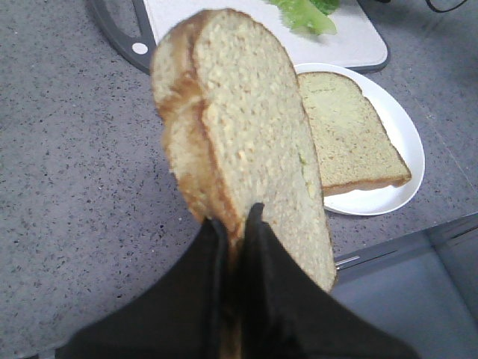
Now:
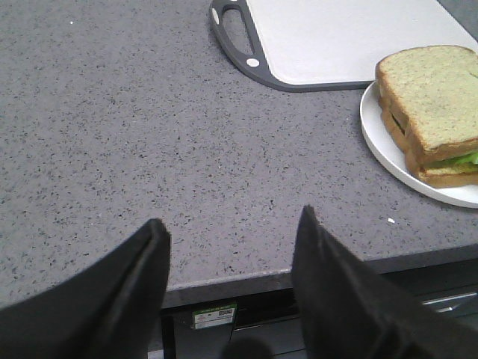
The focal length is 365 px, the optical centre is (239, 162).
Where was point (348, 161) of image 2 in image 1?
hidden
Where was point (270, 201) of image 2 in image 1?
[160, 226]
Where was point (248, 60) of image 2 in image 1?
[134, 46]
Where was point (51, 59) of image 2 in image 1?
out of view
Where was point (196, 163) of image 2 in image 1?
[71, 185]
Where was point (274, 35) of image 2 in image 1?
[165, 11]
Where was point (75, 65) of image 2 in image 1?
out of view
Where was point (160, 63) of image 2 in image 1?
[20, 46]
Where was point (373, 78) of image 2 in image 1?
hidden
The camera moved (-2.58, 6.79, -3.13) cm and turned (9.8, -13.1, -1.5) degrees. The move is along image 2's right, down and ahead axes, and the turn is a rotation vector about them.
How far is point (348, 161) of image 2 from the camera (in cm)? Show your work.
Match in image 1: hidden, so can't triangulate
Depth ≈ 35.9 cm
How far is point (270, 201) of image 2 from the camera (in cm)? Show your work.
Match in image 1: (160, 226)
Lens distortion: small
With the camera's turn undone = (160, 226) rotated by (-9.8, 13.1, 1.5) degrees = (241, 290)
Shift in y = 290 - 201 = 89 px
Pixels from centre = 290 - 162 = 128 px
Depth = (focal length × move down - pixels from centre × move ahead) / shift = (365 × 6.79 - 128 × (-3.13)) / 89 = (2478.35 - (-400.64)) / 89 = 2878.99 / 89 = 32.3 cm
